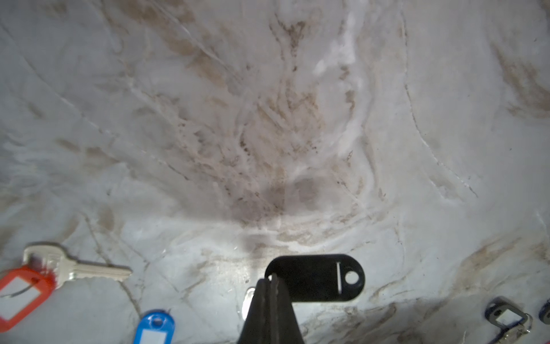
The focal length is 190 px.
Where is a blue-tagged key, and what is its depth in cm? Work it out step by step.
Position in the image: (155, 327)
Endpoints: (137, 327), (174, 327)
Span in pixels = 174 − 137 = 37 px
Actual span ≈ 2.2 cm
Depth = focal length × actual span ÷ span in pixels = 190 × 2.2 ÷ 37 = 11.3 cm
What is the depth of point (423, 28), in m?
0.111
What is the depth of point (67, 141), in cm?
9.7
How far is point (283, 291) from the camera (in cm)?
8.2
